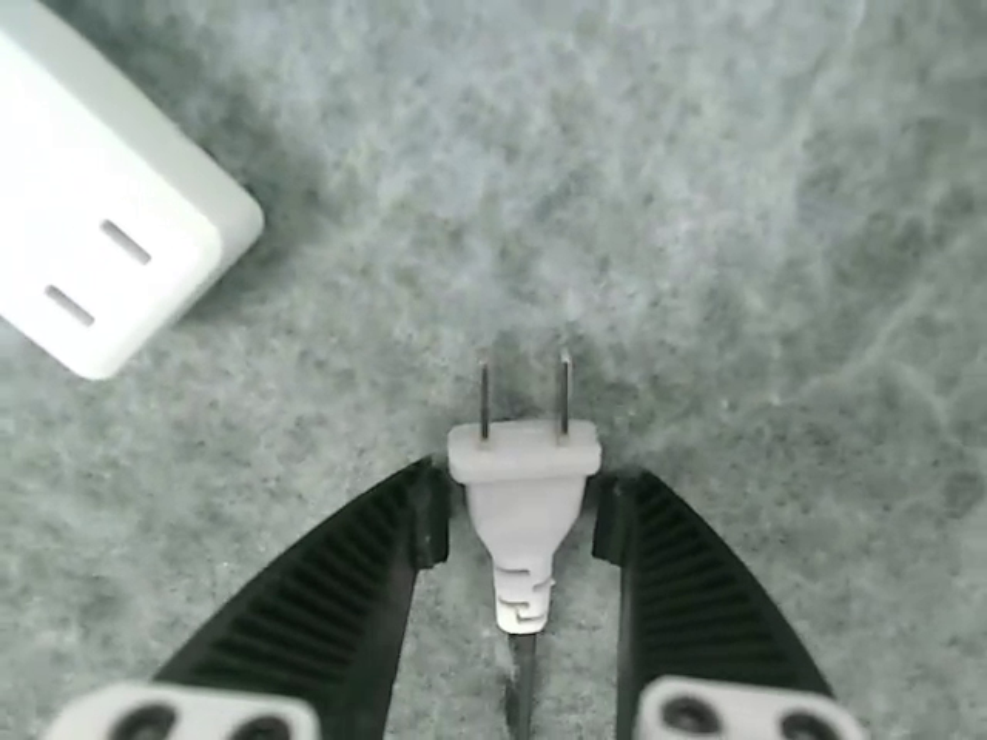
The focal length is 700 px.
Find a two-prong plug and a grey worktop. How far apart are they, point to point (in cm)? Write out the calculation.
Two-prong plug: at (525, 460), depth ≈ 11.5 cm
Grey worktop: at (771, 232), depth ≈ 11.0 cm
Gap in the image plane ≈ 5.3 cm
Depth gap = 11.5 − 11.0 = 0.5 cm
Total distance = √(gap in the image plane² + depth gap²) = √(5.3² + 0.5²) = 5.3 cm
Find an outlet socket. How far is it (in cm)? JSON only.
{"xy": [93, 232], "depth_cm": 9.4}
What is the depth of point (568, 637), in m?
0.14
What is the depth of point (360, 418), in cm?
12.3
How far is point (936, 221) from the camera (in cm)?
10.8
